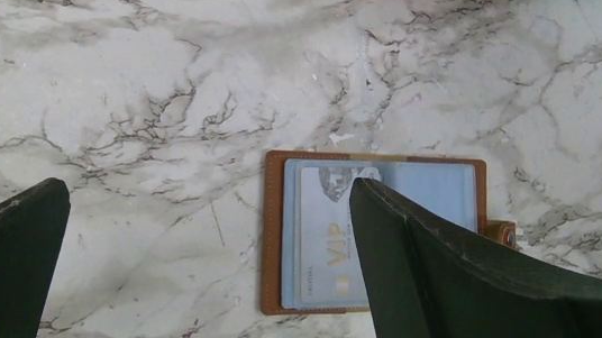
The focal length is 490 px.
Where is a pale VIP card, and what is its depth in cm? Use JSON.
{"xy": [330, 273], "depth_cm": 30.9}
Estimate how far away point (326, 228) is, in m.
0.310
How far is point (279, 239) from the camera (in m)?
0.308
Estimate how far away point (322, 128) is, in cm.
32.7
